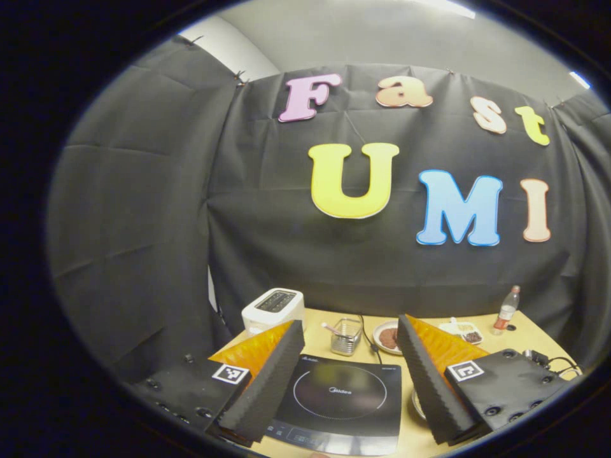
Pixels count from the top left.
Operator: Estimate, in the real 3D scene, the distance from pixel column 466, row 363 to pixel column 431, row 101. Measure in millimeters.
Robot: 1043
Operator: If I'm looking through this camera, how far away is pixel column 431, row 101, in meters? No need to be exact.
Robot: 0.61
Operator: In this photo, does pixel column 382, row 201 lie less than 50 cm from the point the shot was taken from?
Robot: no
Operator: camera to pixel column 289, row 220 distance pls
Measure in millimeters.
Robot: 839
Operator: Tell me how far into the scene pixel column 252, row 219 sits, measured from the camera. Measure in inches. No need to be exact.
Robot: 35
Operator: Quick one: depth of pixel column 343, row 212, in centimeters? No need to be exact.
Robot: 76
